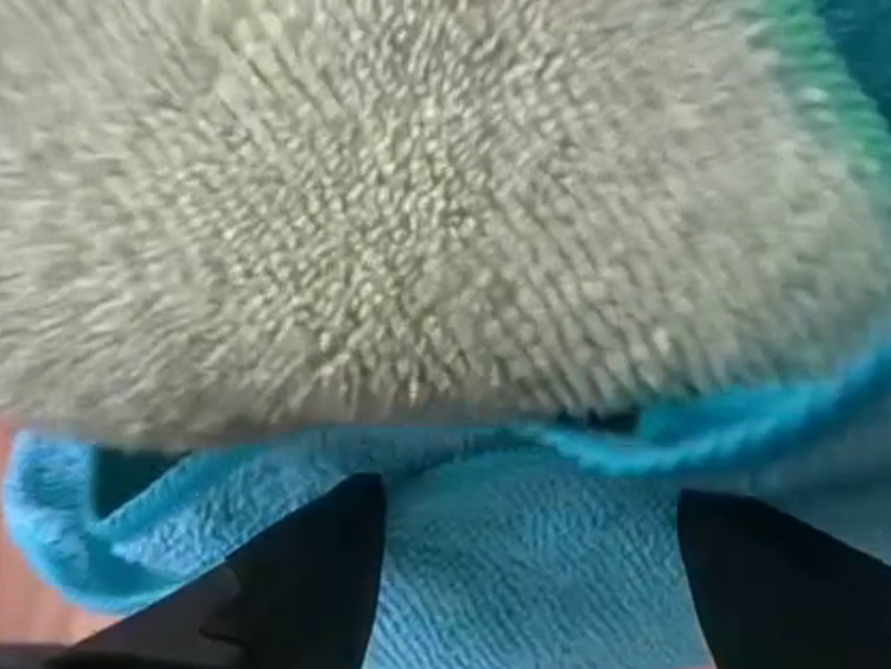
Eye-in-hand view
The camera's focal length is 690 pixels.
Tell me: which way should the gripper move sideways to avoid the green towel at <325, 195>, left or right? right
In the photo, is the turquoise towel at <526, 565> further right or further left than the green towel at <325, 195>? right
